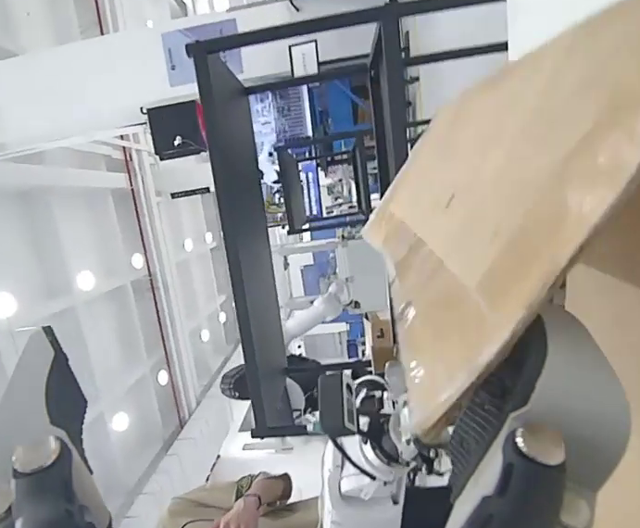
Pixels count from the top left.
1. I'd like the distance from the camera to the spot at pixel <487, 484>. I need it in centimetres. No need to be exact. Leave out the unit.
7
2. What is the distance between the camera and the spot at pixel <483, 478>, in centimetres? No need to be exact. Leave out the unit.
8
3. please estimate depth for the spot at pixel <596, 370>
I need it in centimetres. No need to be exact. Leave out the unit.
8
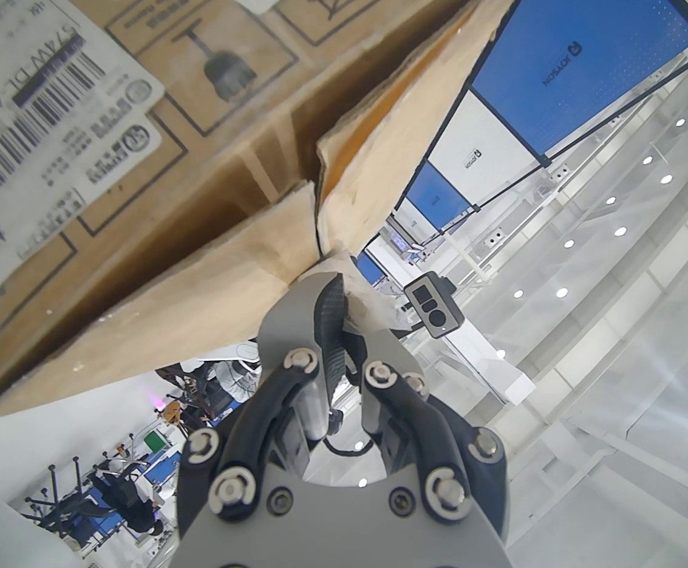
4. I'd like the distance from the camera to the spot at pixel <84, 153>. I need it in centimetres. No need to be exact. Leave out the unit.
7
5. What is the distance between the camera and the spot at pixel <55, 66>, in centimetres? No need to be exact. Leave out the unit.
8
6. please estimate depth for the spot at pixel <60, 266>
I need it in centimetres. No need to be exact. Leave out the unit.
7
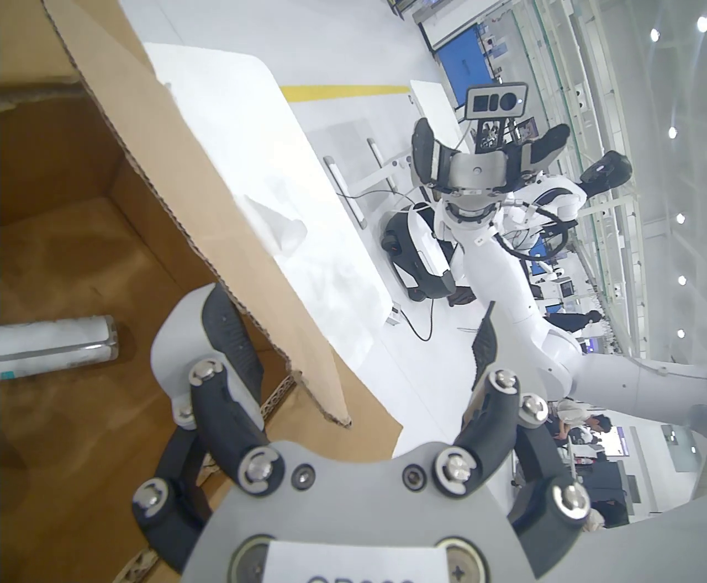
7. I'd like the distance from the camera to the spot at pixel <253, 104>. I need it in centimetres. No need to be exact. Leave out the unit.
45
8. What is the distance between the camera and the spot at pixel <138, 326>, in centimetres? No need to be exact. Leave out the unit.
25
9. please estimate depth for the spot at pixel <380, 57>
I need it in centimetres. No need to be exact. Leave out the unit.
287
